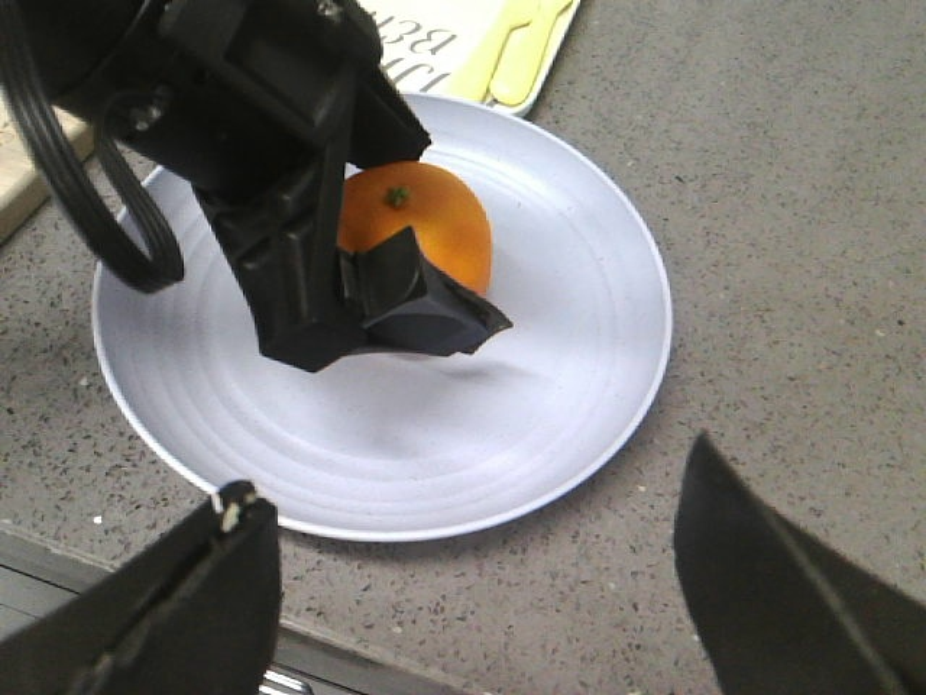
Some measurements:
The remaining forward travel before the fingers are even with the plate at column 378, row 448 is 14 centimetres.
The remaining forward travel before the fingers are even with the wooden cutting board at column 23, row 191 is 22 centimetres.
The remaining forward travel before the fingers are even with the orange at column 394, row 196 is 17 centimetres.
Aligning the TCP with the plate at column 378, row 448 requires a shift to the left.
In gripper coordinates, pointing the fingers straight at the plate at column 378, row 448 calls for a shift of 3 centimetres to the left and 7 centimetres down.
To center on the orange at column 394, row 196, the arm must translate left.
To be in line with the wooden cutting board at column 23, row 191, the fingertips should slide 20 centimetres to the left.
